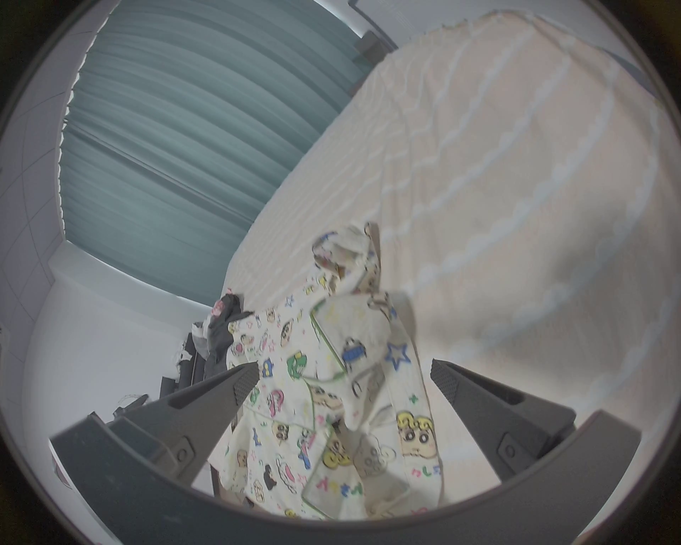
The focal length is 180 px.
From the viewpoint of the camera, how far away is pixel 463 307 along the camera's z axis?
0.134m

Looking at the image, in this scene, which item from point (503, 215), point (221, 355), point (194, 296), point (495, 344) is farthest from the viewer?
point (194, 296)

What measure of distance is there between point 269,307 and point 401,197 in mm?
374

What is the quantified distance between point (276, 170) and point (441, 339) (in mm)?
1569

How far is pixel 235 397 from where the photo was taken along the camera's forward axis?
0.066 metres

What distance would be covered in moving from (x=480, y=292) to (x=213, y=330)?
75.1 cm

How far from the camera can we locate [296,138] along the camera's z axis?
3.803ft

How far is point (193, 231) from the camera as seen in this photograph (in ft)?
4.895

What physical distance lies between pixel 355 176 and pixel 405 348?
34.9 centimetres

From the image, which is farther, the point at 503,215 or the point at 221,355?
the point at 221,355

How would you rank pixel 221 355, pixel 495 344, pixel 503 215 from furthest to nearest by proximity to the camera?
pixel 221 355
pixel 503 215
pixel 495 344

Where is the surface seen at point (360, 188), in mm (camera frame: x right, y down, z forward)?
(40, -158, 328)

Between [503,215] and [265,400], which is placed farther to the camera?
[265,400]

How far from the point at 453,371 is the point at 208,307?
9.812ft

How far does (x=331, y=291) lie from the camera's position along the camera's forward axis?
240 millimetres

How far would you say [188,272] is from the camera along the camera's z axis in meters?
1.833

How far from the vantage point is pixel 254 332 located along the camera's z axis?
42.6 cm

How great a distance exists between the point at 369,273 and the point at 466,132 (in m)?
0.233

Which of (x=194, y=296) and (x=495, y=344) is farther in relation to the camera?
(x=194, y=296)

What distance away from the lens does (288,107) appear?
978mm

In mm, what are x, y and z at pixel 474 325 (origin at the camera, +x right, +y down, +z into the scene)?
(105, 41, 121)

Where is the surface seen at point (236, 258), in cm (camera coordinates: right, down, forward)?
(-78.3, -10.5, 127.1)

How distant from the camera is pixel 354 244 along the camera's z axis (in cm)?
21.8
